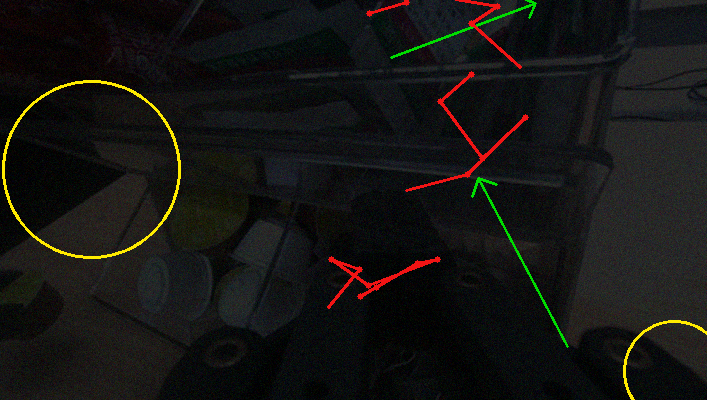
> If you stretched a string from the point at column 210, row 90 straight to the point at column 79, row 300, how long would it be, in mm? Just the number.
359
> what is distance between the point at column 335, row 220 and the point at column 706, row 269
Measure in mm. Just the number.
248
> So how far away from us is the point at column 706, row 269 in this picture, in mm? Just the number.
240
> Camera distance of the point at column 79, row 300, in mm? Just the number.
352
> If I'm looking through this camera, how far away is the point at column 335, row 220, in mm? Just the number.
218
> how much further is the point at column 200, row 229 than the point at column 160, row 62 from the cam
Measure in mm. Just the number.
97
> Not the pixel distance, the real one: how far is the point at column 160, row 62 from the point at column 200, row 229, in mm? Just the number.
120
